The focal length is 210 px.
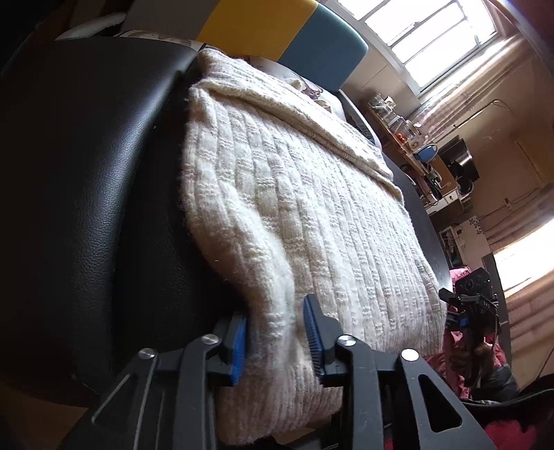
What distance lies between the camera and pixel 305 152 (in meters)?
0.226

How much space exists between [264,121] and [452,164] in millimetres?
2695

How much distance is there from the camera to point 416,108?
123.7cm

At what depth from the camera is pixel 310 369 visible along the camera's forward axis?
10.9 centimetres

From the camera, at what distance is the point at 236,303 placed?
11.5 centimetres

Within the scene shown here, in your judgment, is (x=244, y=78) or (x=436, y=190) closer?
(x=244, y=78)

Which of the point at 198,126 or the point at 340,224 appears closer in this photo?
the point at 198,126

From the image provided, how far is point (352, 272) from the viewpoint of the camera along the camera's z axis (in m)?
0.175

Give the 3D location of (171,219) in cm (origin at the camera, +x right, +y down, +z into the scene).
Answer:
(-6.9, -1.5, 12.8)

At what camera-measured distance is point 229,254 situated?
0.375ft

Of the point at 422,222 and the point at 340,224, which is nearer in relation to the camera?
the point at 340,224

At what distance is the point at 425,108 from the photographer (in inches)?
44.71

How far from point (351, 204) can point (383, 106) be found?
4.545 ft

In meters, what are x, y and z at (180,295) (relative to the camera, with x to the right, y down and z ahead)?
(-0.057, 0.031, 0.114)

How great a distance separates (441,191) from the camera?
5.423 ft

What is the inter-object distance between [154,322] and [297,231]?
114mm

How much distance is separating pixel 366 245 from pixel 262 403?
0.180 meters

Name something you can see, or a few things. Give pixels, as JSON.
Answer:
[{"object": "black leather seat", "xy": [86, 194]}]
